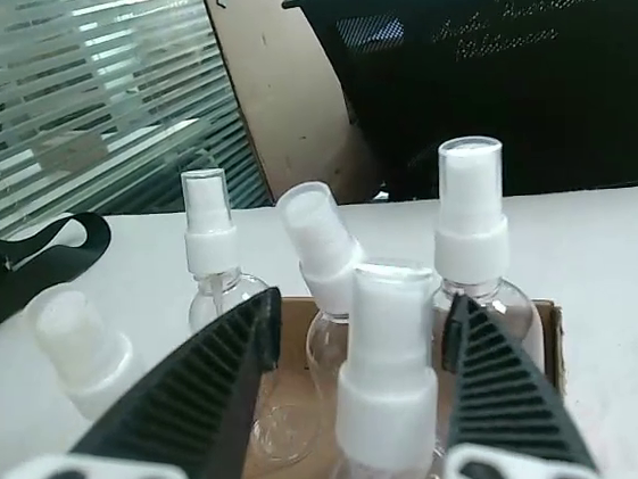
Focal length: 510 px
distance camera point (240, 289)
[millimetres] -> 224 mm.
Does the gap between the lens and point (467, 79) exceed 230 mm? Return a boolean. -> True
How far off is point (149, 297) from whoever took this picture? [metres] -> 0.519 m.
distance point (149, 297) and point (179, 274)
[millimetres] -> 45 mm.
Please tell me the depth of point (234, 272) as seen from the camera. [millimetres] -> 223 mm.
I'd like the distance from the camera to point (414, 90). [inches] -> 21.7 in.
